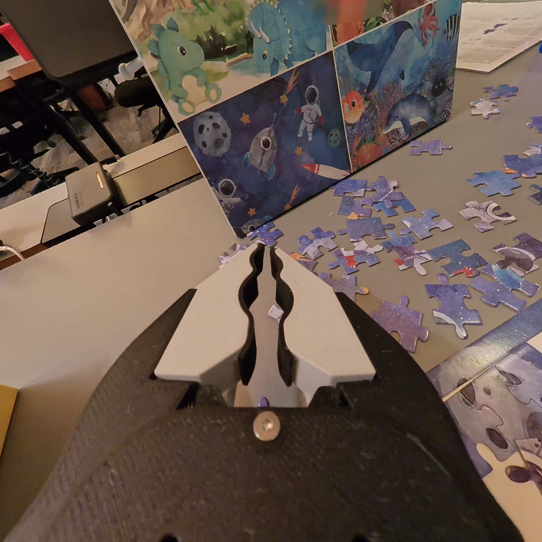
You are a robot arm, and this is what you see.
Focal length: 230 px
Q: Would point (500, 410) be more than 8 centimetres from the camera in this shot? Answer yes or no.
A: yes
Q: Would point (532, 165) be more than 13 centimetres from the camera in this shot? Answer yes or no.
A: yes
Q: Would point (323, 146) be more than 15 centimetres from the camera in this shot? Answer yes or no.
A: yes
Q: Would point (517, 139) be more than 10 centimetres from the camera in this shot? Answer yes or no.
A: yes
Q: Would point (448, 273) be more than 30 centimetres from the camera in this shot? Answer yes or no.
A: no
